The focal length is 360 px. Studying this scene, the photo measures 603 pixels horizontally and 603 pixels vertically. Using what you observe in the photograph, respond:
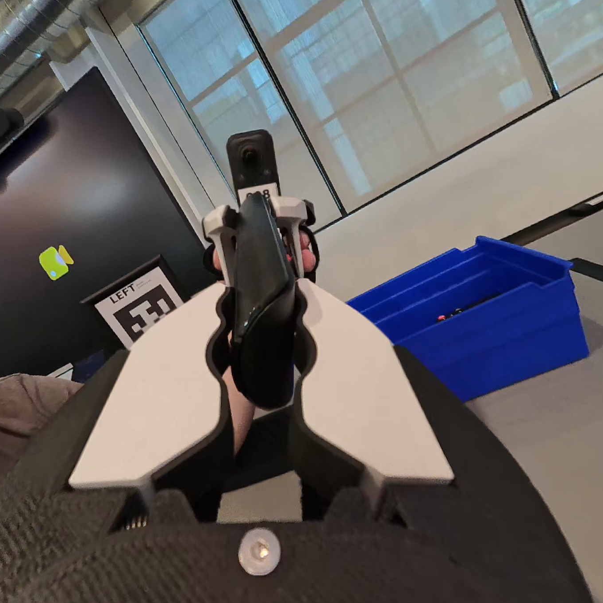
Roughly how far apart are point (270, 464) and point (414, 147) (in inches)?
109.67

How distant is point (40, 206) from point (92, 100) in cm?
53.4

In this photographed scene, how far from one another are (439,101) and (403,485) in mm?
3096

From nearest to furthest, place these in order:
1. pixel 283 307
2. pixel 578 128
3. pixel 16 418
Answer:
1. pixel 283 307
2. pixel 16 418
3. pixel 578 128

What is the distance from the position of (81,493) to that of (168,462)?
0.049ft

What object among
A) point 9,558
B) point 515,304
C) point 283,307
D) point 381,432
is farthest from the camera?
point 515,304

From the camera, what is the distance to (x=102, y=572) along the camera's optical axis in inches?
1.78

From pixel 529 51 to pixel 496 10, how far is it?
34.3 cm

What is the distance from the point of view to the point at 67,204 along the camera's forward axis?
4.888 feet

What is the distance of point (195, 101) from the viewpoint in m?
2.74

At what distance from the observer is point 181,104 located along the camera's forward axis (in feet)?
8.85

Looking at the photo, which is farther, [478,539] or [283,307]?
[283,307]

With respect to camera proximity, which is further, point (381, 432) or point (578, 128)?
point (578, 128)

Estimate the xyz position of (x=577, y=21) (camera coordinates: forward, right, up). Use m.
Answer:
(2.465, 1.717, 1.763)

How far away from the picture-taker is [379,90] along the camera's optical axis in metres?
2.65

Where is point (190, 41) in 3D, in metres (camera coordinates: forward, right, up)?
(2.618, -0.849, 1.951)

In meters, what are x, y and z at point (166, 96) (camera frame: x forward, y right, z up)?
(2.674, -1.062, 1.586)

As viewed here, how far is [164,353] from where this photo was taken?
0.09m

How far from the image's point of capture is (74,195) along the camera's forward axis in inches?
58.02

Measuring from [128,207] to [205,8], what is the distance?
2.04m

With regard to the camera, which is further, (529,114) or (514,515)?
(529,114)

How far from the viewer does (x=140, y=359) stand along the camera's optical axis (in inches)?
3.40

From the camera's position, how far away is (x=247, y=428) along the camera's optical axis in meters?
0.44
